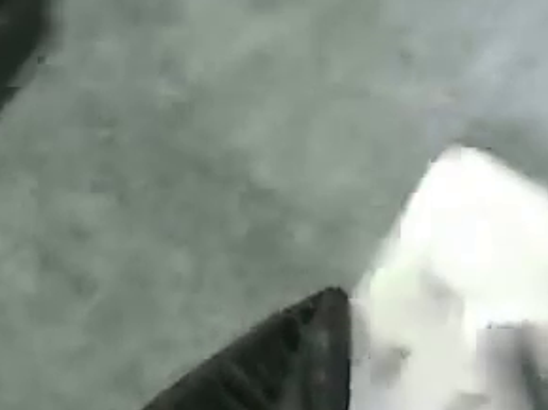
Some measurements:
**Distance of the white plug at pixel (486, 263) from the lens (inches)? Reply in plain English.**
Roughly 4.6 inches from the viewpoint.

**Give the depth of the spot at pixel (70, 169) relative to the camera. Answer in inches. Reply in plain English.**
The spot at pixel (70, 169) sits about 5.4 inches away.

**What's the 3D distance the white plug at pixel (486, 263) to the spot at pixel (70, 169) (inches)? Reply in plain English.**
~2.6 inches

